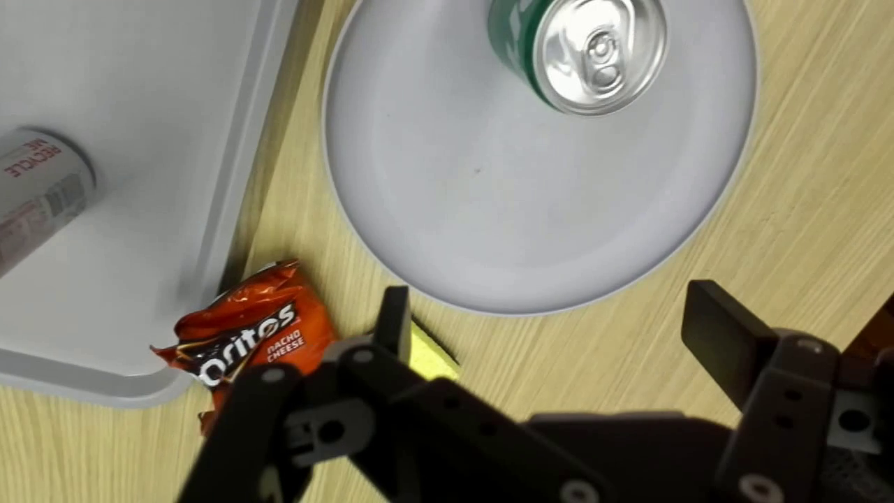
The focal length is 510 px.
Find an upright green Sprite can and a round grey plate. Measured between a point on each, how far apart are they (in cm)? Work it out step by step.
Upright green Sprite can: at (601, 56), depth ~ 20.0 cm
Round grey plate: at (531, 209), depth ~ 34.9 cm
Gap across the image ~ 5.0 cm
Depth gap = 34.9 - 20.0 = 14.9 cm
Total distance = sqrt(gap across the image**2 + depth gap**2) = sqrt(5.0**2 + 14.9**2) = 15.7 cm
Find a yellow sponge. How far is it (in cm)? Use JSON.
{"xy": [431, 355], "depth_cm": 38.7}
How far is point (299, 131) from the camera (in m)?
0.313
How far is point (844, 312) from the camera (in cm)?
42.6
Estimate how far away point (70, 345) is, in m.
0.376
